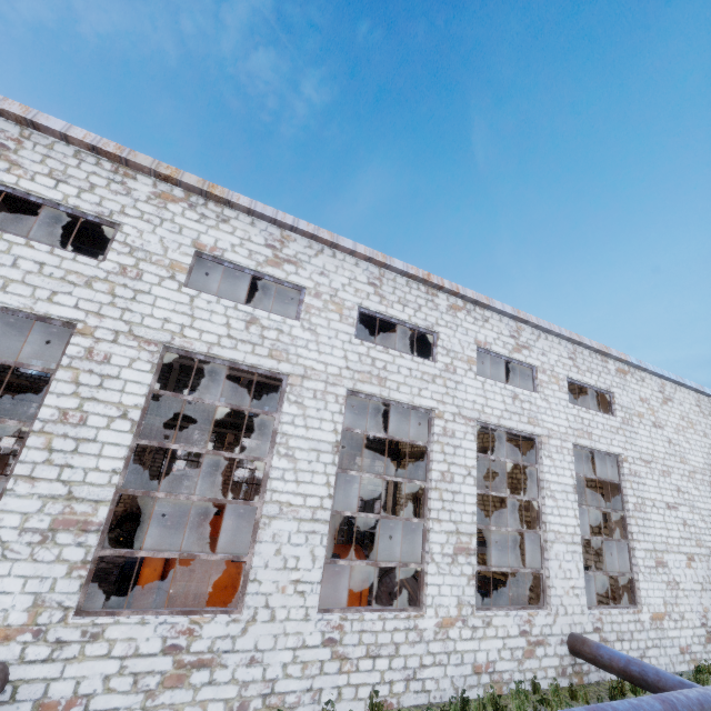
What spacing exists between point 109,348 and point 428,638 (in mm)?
9951

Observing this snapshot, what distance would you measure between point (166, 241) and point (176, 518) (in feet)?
51.5

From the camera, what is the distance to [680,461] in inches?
613

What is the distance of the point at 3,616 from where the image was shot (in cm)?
577

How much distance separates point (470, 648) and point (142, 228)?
13147mm

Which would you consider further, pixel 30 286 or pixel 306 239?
pixel 306 239

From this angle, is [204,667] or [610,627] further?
[610,627]

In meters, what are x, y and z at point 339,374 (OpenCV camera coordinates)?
(-0.43, 0.52, 9.54)

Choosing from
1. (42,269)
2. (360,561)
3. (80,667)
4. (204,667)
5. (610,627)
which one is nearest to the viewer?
(80,667)

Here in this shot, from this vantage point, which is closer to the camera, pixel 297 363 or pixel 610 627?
pixel 297 363

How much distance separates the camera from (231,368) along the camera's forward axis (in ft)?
30.0

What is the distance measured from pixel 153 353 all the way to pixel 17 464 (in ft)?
9.61

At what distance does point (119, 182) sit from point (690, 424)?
79.1ft

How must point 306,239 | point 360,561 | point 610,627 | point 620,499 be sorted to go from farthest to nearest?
point 620,499 → point 610,627 → point 306,239 → point 360,561

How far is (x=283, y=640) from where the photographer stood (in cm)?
736

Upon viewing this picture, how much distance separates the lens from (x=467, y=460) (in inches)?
418

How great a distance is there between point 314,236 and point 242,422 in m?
17.9

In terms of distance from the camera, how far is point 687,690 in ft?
25.1

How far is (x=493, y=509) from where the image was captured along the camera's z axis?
19672 mm

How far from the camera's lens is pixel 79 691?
233 inches

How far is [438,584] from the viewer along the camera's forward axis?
30.0 feet

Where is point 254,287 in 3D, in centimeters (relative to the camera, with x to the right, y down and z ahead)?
(-394, -268, 1394)

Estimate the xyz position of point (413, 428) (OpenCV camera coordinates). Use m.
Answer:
(4.70, 5.87, 28.66)
